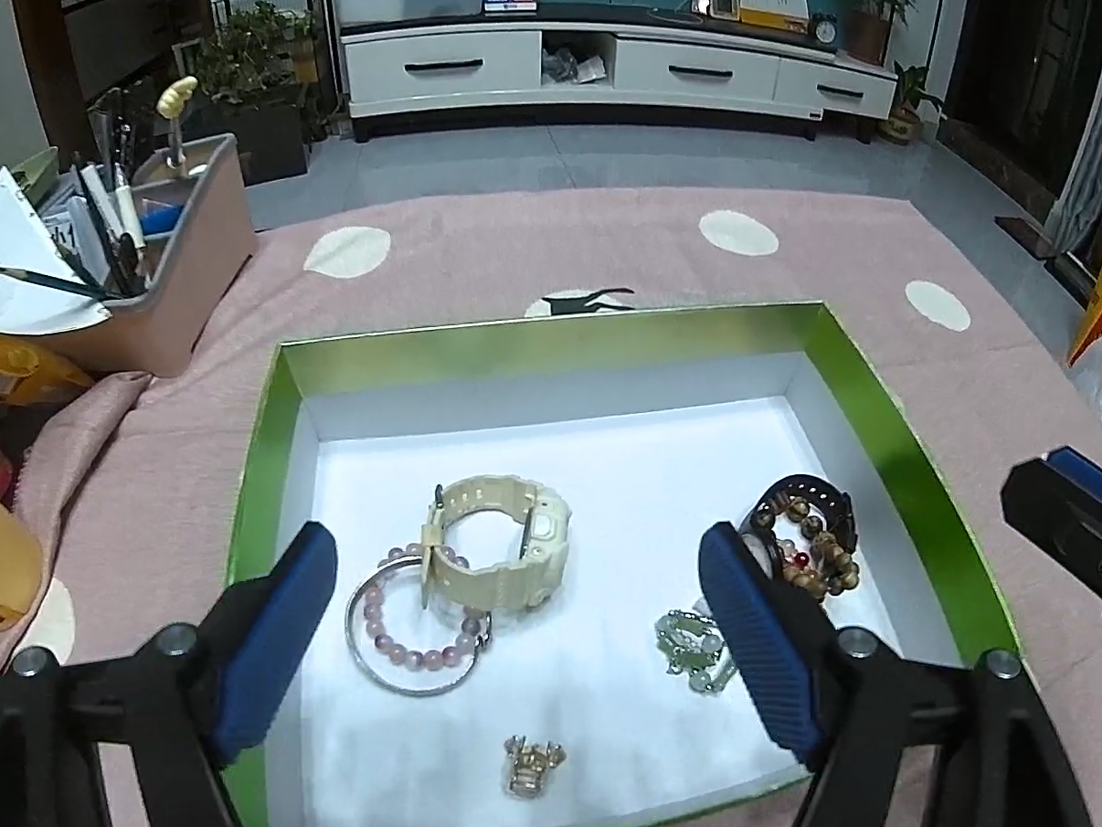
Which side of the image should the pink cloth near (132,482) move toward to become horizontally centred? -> right
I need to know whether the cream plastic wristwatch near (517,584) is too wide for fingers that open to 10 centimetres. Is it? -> no
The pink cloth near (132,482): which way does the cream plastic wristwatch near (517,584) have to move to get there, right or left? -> left
